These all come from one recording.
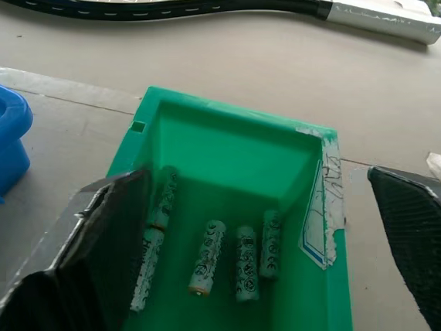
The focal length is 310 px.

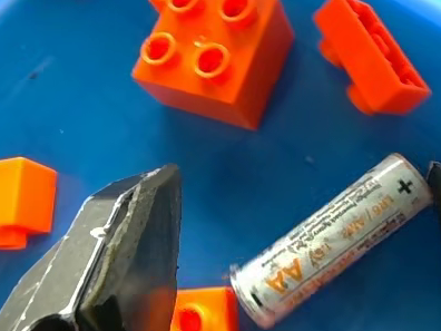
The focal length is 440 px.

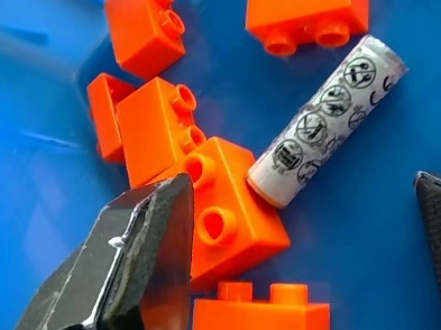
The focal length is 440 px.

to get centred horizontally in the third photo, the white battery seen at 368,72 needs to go left.
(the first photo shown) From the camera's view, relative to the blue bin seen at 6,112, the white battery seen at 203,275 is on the right.
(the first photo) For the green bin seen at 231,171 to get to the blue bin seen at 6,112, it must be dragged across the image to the left.
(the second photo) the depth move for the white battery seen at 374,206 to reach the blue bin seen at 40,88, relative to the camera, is farther
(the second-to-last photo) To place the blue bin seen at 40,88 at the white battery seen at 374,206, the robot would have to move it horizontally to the right in the image.
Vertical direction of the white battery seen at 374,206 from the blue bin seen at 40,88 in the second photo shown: down
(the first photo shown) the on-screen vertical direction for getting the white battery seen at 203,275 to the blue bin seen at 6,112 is up
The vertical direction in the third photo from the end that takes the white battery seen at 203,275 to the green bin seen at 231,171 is up.
